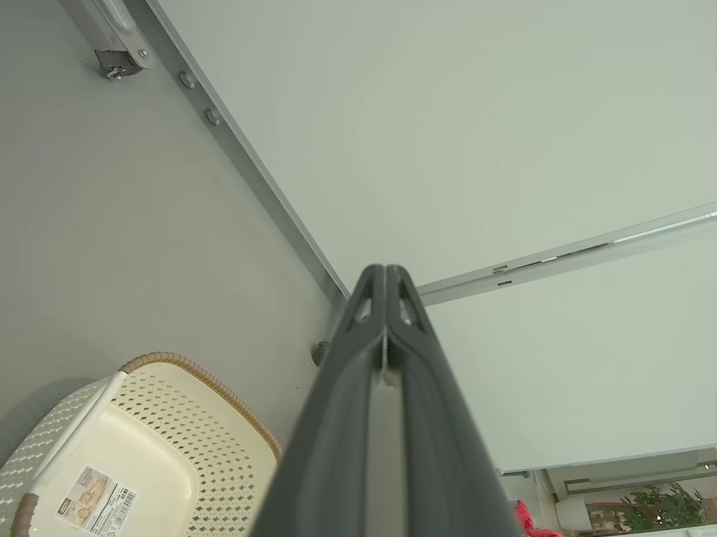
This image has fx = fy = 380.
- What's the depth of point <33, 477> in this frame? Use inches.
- 11.8 inches
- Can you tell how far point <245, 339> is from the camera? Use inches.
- 29.8 inches
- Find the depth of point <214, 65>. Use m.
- 0.717 metres
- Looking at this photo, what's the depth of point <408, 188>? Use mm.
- 820 millimetres
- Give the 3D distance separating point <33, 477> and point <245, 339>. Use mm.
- 460 millimetres
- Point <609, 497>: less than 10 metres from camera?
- yes
